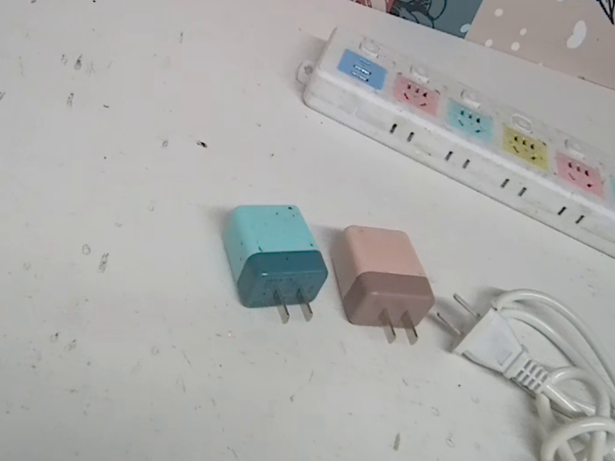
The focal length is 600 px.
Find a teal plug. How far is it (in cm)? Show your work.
Location: (278, 267)
Opposite edges: (259, 205), (289, 302)
Size in pixels = √((289 - 259)² + (302 - 205)²) = 102 px
Physical size ≈ 4.9 cm
Distance = focal length · physical size / size in pixels = 600 · 4.9 / 102 = 28.8 cm
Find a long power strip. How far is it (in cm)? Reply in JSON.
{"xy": [475, 137], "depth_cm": 42.0}
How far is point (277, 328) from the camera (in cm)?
29.9
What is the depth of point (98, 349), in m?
0.26
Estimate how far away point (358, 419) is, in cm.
27.8
